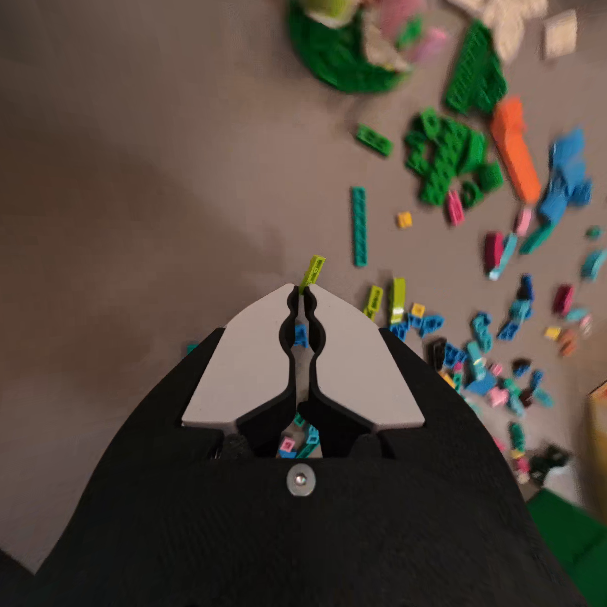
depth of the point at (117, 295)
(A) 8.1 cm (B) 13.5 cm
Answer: (B) 13.5 cm
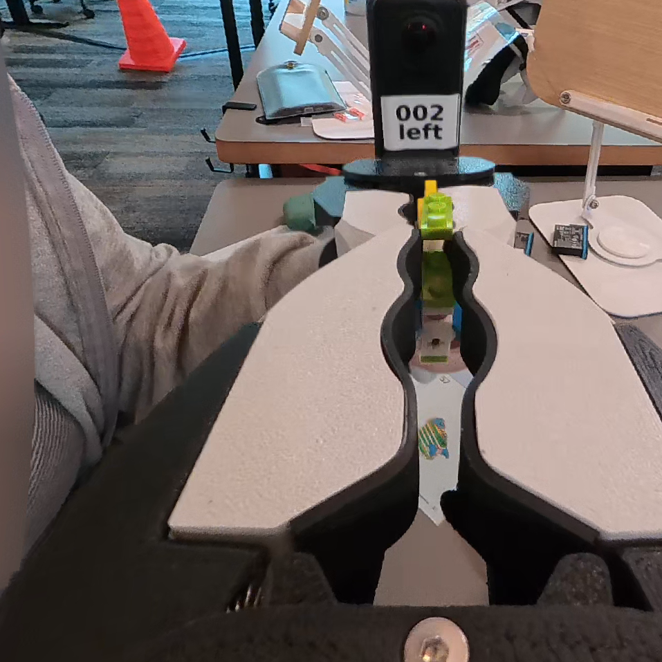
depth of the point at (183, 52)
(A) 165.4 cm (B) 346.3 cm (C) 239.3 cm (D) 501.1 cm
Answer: (B) 346.3 cm
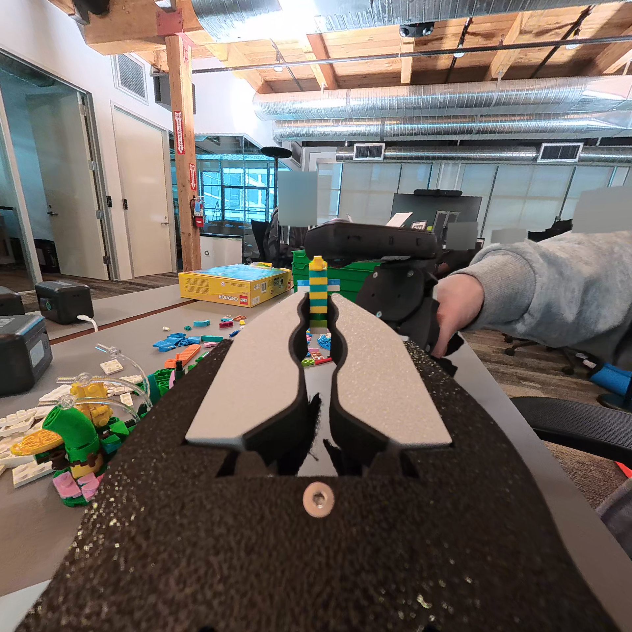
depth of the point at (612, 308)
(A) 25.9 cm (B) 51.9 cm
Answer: (A) 25.9 cm
